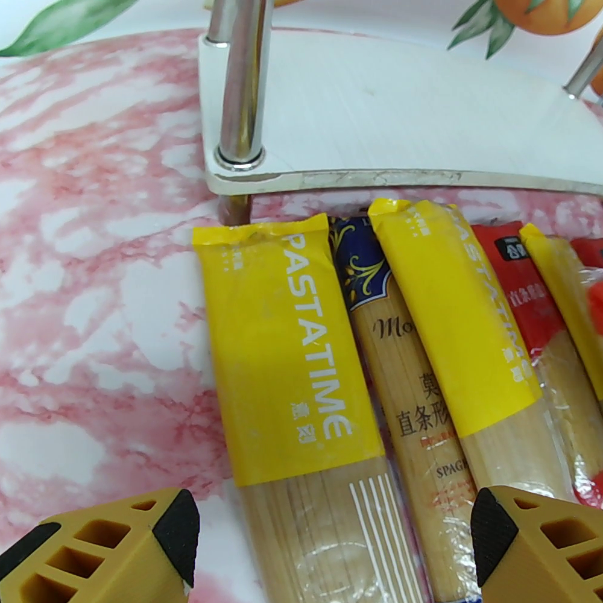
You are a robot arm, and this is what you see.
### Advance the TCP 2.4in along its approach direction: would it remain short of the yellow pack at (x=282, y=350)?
yes

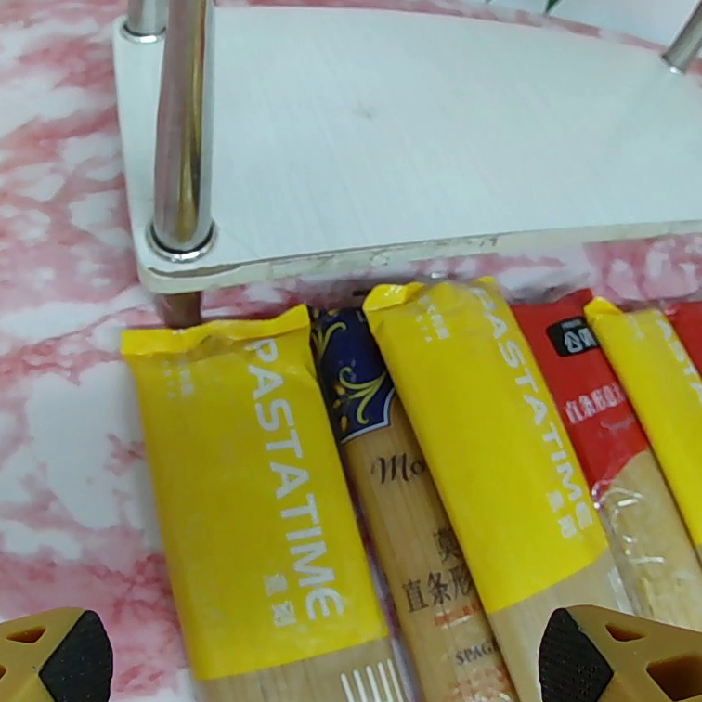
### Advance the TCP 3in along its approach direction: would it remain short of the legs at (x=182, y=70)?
yes

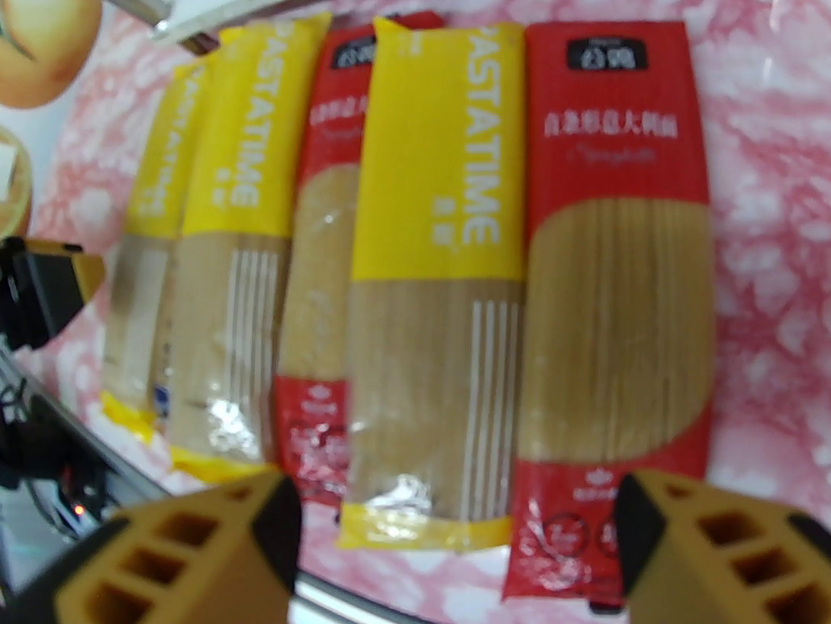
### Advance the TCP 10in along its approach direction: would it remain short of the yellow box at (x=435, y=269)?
no

